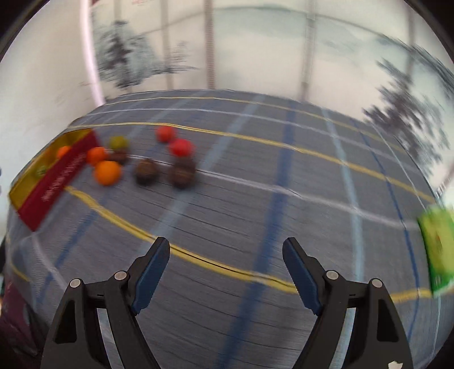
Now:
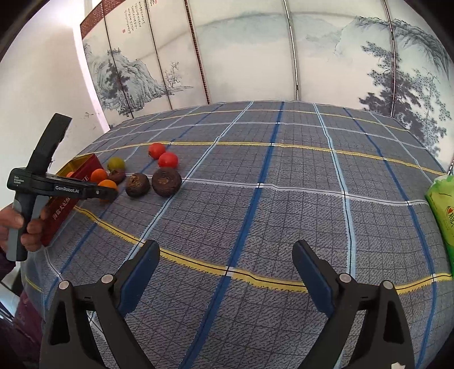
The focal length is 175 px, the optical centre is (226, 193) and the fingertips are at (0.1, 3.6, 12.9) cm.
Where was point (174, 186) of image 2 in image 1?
[190, 178]
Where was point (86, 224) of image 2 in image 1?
[84, 211]
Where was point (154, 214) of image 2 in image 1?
[167, 207]
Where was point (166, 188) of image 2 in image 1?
[184, 180]
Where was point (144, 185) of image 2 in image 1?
[154, 173]
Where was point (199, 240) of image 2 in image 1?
[220, 241]
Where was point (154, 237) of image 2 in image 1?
[167, 234]
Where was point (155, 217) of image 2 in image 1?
[168, 210]
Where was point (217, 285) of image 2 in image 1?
[244, 289]
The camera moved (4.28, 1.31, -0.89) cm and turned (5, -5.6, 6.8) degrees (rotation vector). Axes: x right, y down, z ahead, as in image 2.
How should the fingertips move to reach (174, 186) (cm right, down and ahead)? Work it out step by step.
In image 1: (190, 178)
Lens distortion: small
Corrected for the turn = (190, 178) rotated by (-5, 5.6, -6.8) degrees = (207, 197)
Disparity in x = 207 - 174 = 33 px
Pixels from centre = 207 - 226 = -19 px
Depth = (focal length · move right - pixels from centre · move ahead) / disparity = (175 · 4.28 - (-19) · (-0.89)) / 33 = (749 - 16.91) / 33 = 732.09 / 33 = 22.2 cm
Right of the camera = (x - centre x) · depth / focal length = (174 - 226) · 22.2 / 175 = -6.6 cm
Down from the camera = (y - centre y) · depth / focal length = (186 - 193) · 22.2 / 175 = -0.9 cm
Offset = (right, down, depth) - fingertips = (-6.6, -0.9, 22.2) - (0.1, 3.6, 12.9) = (-6.7, -4.5, 9.3) cm
If I closed now, would that point be between the fingertips? no
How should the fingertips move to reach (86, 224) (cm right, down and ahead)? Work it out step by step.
In image 1: (84, 211)
Lens distortion: too large to triangulate
Estimated depth ≈ 20.6 cm
Right of the camera ≈ -21.7 cm
Down from the camera ≈ 4.7 cm
Offset = (right, down, depth) - fingertips = (-21.7, 4.7, 20.6) - (0.1, 3.6, 12.9) = (-21.8, 1.1, 7.7) cm
If I closed now, would that point be between the fingertips? no
